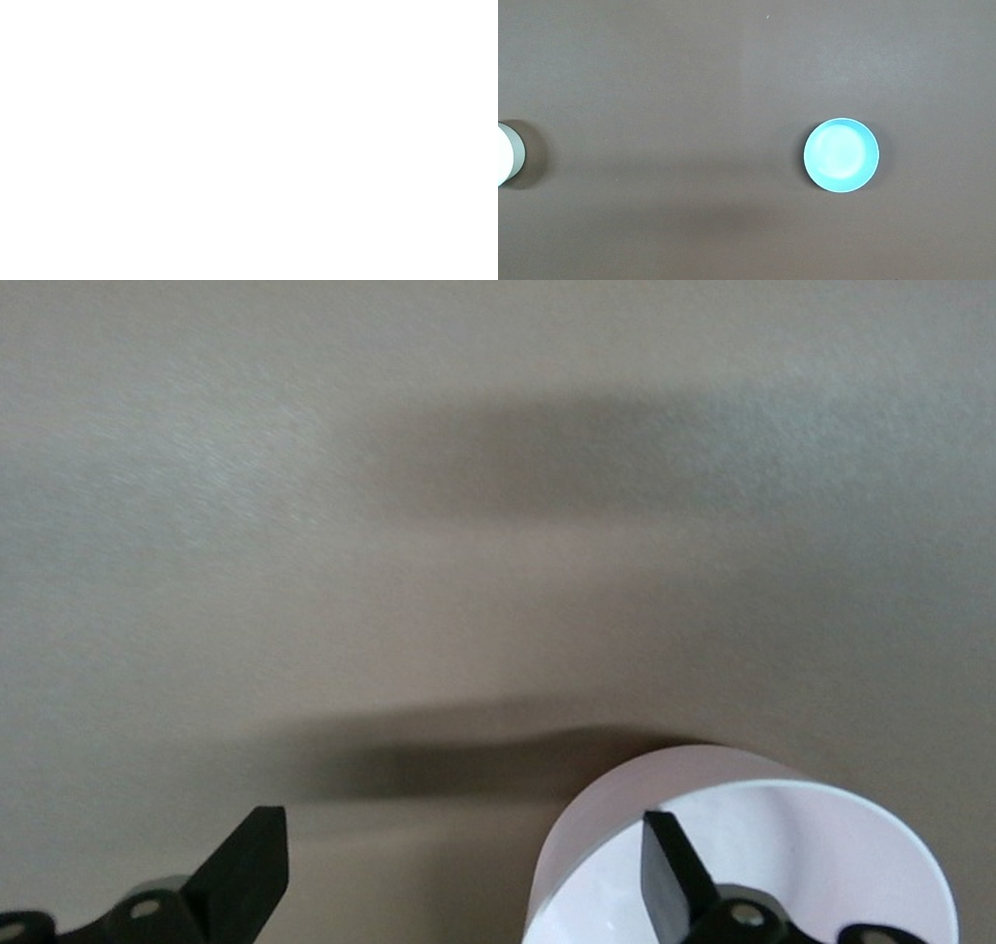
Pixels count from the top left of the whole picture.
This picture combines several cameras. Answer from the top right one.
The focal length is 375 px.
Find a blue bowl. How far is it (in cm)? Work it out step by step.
Location: (842, 156)
Edge pixels: (803, 155), (879, 155)
Span in pixels = 879 - 803 = 76 px
Real span ≈ 12.5 cm
Distance = focal length * real span / span in pixels = 375 * 12.5 / 76 = 61.7 cm
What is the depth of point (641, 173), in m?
0.643
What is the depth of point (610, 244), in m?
0.660
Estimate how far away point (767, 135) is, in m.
0.637
